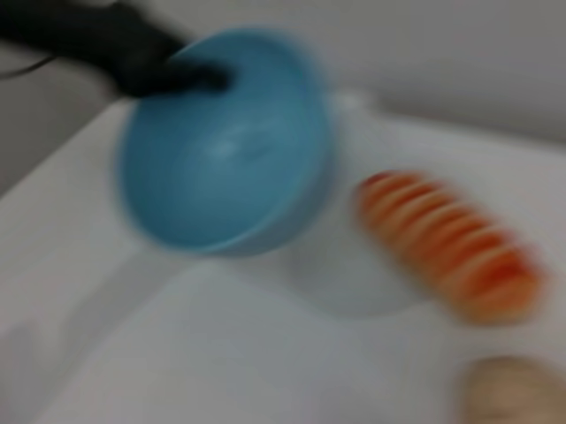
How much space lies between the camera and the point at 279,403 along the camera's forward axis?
0.339 m

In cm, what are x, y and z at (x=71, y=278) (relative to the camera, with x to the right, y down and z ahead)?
(-21.2, 6.4, 52.5)

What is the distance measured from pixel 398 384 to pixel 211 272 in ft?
0.627

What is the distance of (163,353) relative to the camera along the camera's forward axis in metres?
0.409

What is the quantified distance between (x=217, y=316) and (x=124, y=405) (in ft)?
0.297

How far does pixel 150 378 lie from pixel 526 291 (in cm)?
26.5

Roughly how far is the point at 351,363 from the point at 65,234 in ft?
1.249

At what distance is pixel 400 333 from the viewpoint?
0.337 m

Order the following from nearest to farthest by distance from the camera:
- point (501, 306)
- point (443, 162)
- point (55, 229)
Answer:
point (501, 306), point (443, 162), point (55, 229)

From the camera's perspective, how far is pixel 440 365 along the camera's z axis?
1.026 ft

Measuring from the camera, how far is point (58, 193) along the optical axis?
0.652 m

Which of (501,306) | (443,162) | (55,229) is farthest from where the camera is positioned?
(55,229)

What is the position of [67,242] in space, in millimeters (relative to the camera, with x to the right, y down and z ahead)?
(-235, 31, 572)

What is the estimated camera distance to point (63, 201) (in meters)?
0.636

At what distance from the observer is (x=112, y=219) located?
56.5 centimetres

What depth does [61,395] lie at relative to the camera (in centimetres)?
42.5

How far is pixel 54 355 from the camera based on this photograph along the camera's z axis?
0.460 metres

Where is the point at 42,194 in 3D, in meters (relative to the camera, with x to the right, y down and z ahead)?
(-0.305, -0.023, 0.667)

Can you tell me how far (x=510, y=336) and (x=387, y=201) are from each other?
0.111 m

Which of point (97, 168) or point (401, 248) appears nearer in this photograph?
point (401, 248)

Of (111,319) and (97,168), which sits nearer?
(111,319)

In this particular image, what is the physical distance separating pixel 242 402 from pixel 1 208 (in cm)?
49.8
